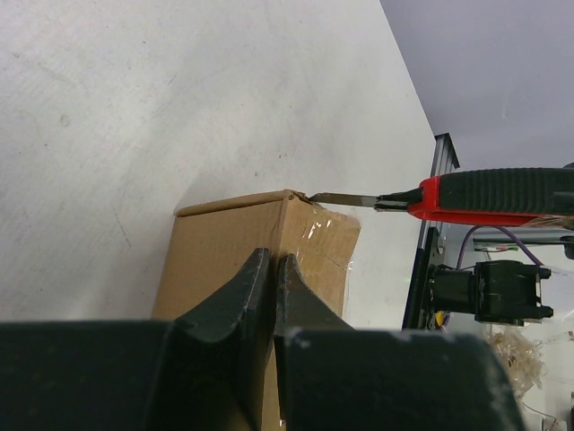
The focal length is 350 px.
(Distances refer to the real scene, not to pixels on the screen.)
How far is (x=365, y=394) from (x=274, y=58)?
11.75 inches

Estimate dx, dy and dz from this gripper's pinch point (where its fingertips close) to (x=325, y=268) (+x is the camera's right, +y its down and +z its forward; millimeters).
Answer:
(24, 6, 15)

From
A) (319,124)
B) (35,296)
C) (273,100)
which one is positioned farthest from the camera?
(319,124)

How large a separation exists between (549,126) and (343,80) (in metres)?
0.43

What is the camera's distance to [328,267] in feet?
0.55

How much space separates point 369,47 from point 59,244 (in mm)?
406

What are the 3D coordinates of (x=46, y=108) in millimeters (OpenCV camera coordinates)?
(-110, -51, 160)

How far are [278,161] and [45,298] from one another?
0.603 feet

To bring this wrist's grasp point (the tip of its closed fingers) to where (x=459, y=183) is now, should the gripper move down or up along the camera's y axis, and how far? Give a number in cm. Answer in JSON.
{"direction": "up", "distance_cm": 3.0}

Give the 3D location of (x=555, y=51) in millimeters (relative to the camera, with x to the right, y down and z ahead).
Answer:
(381, -236, 491)

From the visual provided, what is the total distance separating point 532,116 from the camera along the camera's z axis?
57.9 cm

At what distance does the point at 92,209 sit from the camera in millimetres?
173

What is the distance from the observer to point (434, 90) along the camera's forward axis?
0.60 meters

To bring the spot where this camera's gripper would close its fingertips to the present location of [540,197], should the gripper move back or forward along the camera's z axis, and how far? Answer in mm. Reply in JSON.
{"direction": "back", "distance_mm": 35}

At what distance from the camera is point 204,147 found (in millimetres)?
229

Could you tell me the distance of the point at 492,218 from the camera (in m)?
0.13

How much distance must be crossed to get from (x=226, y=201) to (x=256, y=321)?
0.10 meters

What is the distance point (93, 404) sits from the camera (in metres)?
0.03

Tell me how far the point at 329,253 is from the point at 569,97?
1.933 feet

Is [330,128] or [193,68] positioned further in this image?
[330,128]

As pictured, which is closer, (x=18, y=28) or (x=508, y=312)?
(x=18, y=28)

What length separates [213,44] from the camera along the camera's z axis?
239 mm

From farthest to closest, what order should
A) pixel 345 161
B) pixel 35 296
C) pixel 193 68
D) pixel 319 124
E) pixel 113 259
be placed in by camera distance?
pixel 345 161 → pixel 319 124 → pixel 193 68 → pixel 113 259 → pixel 35 296

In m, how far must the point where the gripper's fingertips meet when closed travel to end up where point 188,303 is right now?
0.06

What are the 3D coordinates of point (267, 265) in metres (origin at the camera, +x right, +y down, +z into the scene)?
(-0.006, 0.016, 0.124)

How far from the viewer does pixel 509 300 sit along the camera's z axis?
0.45m

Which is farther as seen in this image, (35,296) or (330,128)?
(330,128)
